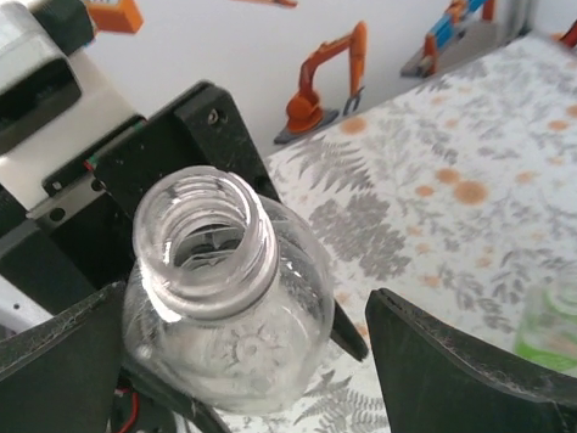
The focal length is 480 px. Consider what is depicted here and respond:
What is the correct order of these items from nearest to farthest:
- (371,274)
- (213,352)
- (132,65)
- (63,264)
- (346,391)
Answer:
(213,352) → (63,264) → (346,391) → (371,274) → (132,65)

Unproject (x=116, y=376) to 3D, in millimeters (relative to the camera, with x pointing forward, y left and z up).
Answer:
(129, 48, -45)

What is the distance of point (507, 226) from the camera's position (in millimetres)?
587

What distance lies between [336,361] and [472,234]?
8.94 inches

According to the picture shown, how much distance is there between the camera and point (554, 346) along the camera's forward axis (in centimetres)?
38.1

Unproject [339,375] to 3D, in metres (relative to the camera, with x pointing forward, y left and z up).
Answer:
(0.508, -0.053, -0.169)

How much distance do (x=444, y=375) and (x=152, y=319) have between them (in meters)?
0.08

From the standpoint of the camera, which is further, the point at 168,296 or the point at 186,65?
the point at 186,65

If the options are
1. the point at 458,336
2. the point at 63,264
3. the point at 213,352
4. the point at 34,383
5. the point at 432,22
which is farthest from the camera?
the point at 432,22

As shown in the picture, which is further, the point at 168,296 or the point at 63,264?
the point at 63,264

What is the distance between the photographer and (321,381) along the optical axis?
1.665ft

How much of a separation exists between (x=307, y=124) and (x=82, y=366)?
768mm

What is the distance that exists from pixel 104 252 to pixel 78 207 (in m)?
0.02

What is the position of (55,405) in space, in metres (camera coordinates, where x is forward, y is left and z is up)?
(0.089, 0.046, -0.037)

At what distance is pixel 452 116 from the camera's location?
0.73 metres

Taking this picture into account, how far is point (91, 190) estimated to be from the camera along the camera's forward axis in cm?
18.6

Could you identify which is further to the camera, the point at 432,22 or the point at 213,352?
the point at 432,22

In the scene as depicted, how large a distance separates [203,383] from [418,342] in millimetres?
62

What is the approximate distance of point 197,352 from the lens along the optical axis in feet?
0.42

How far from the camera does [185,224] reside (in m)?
0.11

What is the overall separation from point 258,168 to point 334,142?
1.856 ft

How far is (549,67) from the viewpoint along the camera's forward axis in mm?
755

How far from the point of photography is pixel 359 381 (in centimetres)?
50.0
